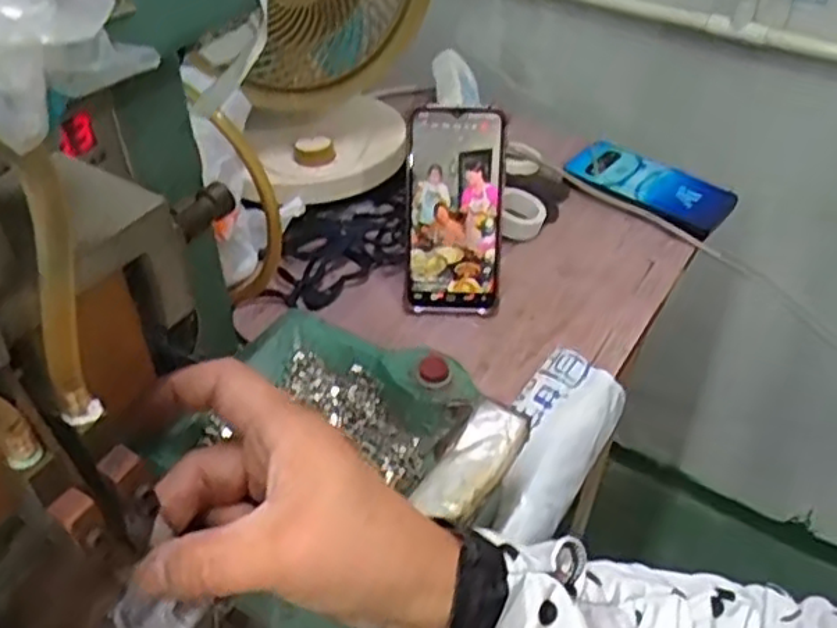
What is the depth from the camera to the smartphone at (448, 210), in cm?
64.5
